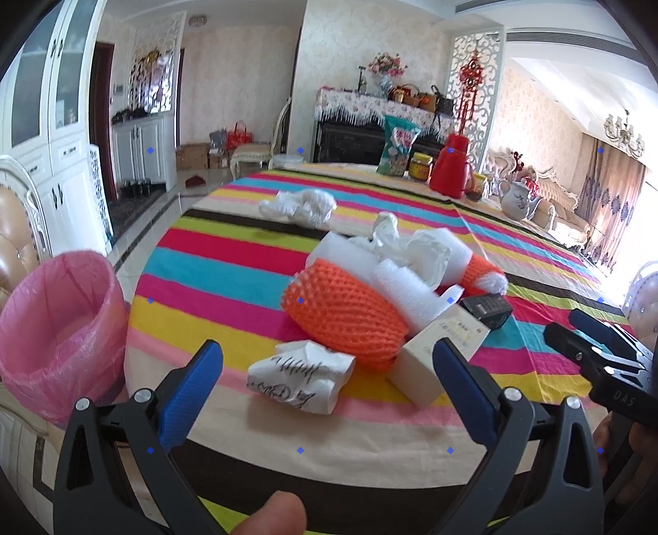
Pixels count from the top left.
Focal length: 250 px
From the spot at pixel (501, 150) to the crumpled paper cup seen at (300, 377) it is 162.7 inches.
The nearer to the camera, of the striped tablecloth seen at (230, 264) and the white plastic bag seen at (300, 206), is the striped tablecloth.
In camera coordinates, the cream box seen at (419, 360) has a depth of 7.2 inches.
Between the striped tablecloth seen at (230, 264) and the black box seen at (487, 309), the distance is 13.6 inches.
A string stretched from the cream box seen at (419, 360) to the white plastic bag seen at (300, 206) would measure 12.9 inches.
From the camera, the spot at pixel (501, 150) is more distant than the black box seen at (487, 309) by 99.5 inches.
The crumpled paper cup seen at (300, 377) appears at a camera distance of 6.6 inches.
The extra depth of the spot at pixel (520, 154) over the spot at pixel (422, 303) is 100.2 inches.
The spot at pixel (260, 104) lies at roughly 127.2 inches from the camera.
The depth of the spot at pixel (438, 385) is 6.8 inches.
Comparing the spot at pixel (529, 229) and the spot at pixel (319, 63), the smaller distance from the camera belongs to the spot at pixel (529, 229).
